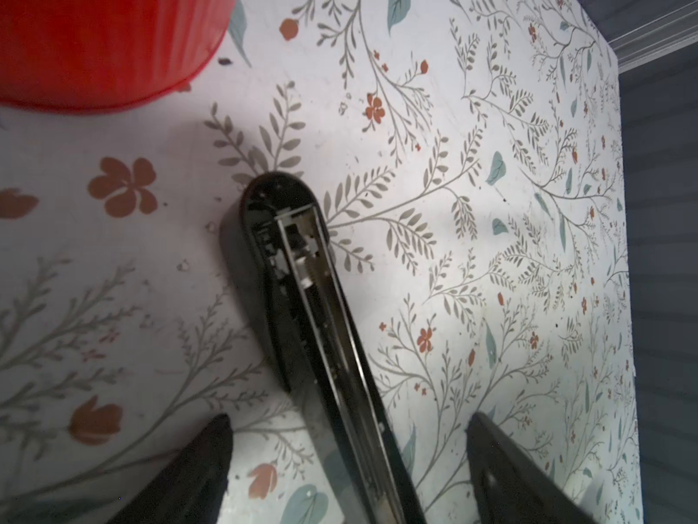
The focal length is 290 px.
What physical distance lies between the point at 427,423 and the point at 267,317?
0.11 meters

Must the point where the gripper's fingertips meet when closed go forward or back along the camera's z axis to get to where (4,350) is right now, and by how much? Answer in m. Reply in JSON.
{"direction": "back", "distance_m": 0.025}

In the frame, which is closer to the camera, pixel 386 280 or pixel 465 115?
pixel 386 280

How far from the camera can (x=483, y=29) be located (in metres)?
0.21

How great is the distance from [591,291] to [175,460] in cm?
41.3

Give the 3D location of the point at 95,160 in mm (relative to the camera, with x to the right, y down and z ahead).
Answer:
(-69, -26, 80)

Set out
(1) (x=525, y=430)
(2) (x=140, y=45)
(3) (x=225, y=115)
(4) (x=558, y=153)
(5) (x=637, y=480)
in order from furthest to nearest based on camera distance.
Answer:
(5) (x=637, y=480), (4) (x=558, y=153), (1) (x=525, y=430), (3) (x=225, y=115), (2) (x=140, y=45)

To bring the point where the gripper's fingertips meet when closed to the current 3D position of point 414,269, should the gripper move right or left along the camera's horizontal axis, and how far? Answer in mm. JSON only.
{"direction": "right", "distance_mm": 36}

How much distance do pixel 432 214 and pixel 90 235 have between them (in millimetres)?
148

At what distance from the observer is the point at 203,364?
0.09 meters

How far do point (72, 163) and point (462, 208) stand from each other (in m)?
0.18

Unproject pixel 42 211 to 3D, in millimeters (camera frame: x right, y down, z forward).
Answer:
(-77, -12, 74)

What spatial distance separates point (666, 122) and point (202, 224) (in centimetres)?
67.7

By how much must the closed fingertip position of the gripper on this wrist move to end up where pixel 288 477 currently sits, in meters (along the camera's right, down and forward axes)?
(-0.022, 0.025, 0.016)

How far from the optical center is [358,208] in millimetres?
135

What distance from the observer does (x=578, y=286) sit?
30.8 cm

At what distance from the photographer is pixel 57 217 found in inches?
2.97

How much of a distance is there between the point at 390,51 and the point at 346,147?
2.38 inches

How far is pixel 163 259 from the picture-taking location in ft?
0.29

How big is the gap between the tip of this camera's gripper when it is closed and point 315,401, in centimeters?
2.7

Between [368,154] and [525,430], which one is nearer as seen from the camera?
[368,154]

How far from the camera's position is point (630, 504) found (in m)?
0.40

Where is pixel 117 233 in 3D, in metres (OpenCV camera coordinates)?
(-0.065, -0.007, 0.083)

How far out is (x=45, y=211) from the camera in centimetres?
7.4

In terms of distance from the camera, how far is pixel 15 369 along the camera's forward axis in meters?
0.07

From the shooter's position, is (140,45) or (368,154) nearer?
(140,45)

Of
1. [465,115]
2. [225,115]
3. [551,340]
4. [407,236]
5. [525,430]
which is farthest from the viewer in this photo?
[551,340]
